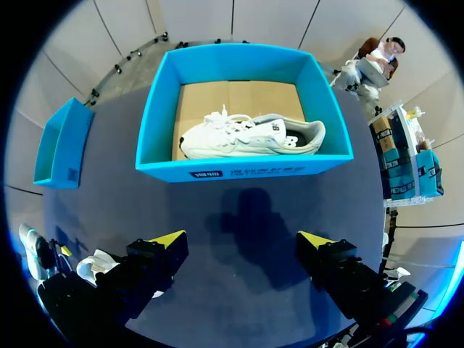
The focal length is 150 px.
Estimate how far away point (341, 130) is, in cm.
24.4
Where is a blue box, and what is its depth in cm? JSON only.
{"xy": [225, 61], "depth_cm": 31.0}
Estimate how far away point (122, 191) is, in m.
0.32
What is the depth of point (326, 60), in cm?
132.7
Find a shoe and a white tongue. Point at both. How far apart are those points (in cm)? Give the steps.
Shoe: pixel (222, 135), depth ≈ 26.7 cm
White tongue: pixel (272, 128), depth ≈ 25.4 cm
Offset in the image plane ≈ 8.9 cm
Depth offset = 26.7 - 25.4 = 1.3 cm
Total distance = √(offset in the image plane² + depth offset²) = √(8.9² + 1.3²) = 9.0 cm
